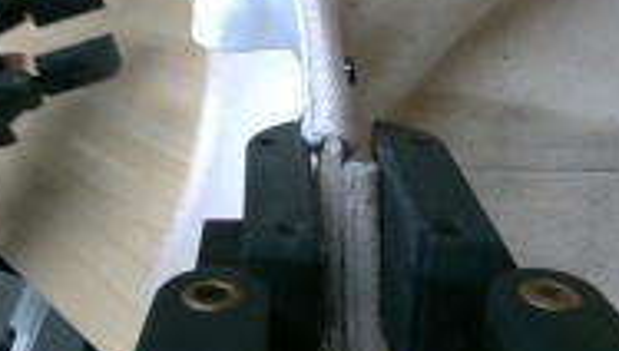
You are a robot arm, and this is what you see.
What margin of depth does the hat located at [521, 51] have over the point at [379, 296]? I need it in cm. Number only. 6.8
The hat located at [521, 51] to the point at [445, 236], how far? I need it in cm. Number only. 9.8
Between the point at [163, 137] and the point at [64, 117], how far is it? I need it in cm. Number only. 10.2
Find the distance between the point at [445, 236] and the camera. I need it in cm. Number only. 7.7
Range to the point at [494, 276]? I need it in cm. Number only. 7.7
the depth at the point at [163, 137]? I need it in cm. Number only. 37.6
